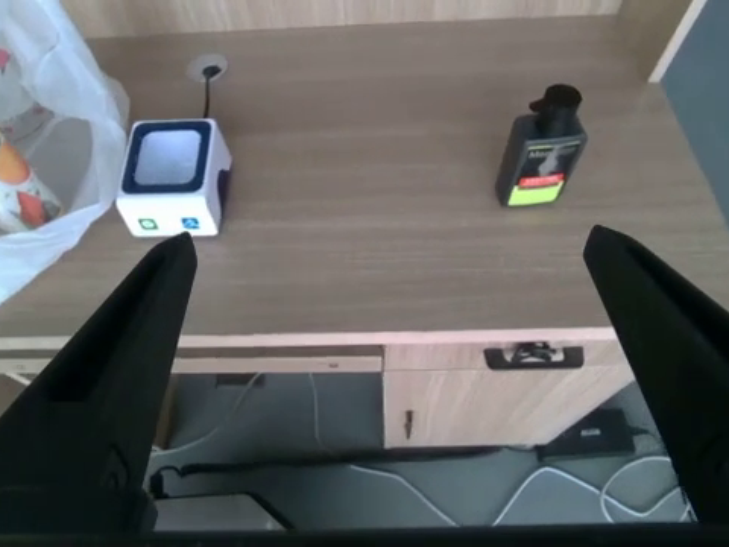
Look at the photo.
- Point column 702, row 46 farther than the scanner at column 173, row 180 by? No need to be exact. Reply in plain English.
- I'd say 49 inches.
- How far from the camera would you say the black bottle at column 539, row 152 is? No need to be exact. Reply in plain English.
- Maybe 18 inches.
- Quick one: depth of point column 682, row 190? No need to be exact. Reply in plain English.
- Point column 682, row 190 sits about 21 inches away.
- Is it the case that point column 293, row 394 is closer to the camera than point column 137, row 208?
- no
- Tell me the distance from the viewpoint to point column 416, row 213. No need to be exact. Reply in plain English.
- The camera is 21 inches from point column 416, row 213.
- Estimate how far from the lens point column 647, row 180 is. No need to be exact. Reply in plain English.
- The camera is 21 inches from point column 647, row 180.
